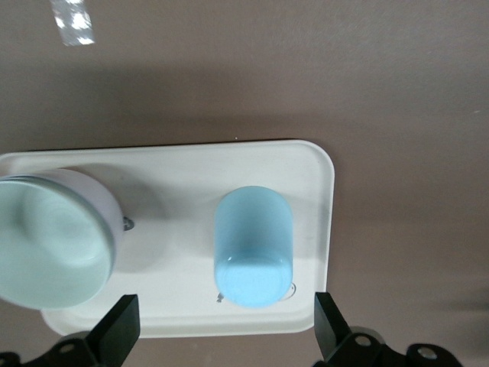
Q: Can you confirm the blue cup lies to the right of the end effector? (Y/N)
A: Y
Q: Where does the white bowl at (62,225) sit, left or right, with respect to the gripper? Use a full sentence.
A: The side of the gripper that the white bowl is on is the left.
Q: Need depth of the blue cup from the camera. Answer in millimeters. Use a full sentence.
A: The range from the camera to the blue cup is 202 millimeters.
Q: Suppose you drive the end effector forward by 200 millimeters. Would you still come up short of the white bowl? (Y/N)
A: N
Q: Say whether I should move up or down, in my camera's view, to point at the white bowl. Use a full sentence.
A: Per the wrist feed, pointing the jaws at the white bowl needs a move up.
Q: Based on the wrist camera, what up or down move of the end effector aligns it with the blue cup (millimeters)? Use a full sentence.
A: The vertical component of the blue cup's offset from the gripper axis, in the wrist image, is 13 millimeters up.
